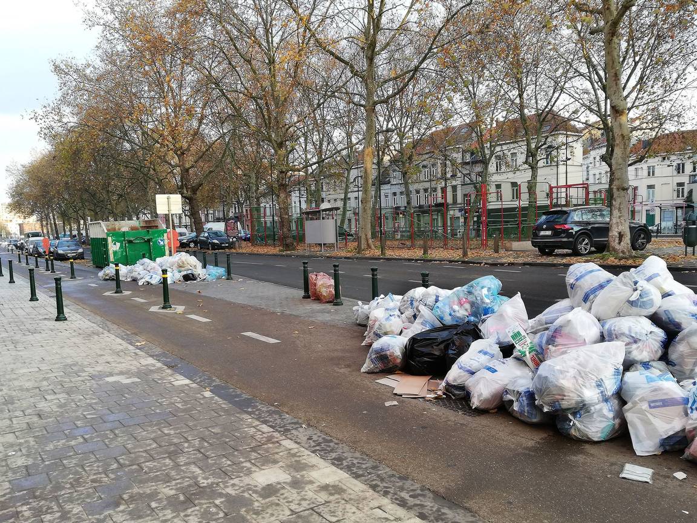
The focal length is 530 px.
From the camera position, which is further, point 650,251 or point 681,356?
point 650,251

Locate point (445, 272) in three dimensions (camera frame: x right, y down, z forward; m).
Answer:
(2.94, 0.34, 16.11)

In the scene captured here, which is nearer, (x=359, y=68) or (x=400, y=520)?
(x=400, y=520)

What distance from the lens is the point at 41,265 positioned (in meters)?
31.5

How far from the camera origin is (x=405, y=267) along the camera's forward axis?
738 inches

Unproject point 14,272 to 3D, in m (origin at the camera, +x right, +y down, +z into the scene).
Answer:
(-15.73, 0.53, 25.08)

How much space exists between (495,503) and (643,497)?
0.88 m

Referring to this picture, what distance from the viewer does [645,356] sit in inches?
168

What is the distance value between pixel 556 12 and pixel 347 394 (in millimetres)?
17900

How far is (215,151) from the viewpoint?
140ft

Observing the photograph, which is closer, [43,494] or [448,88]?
[43,494]

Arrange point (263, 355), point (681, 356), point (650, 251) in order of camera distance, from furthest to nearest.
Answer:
point (650, 251)
point (263, 355)
point (681, 356)

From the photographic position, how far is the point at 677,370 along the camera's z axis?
13.8 feet

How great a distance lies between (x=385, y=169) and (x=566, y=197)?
19.6 metres

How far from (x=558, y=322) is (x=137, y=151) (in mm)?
43863

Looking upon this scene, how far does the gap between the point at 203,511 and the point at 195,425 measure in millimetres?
1433

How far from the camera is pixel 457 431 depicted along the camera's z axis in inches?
166

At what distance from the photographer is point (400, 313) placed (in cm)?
706

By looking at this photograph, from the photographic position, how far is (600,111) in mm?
27682

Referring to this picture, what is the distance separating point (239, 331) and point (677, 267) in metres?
12.4

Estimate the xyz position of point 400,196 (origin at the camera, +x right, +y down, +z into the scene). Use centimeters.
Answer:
(718, -902, 7353)

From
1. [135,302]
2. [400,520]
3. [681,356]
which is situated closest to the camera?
[400,520]

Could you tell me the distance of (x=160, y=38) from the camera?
25.3 m
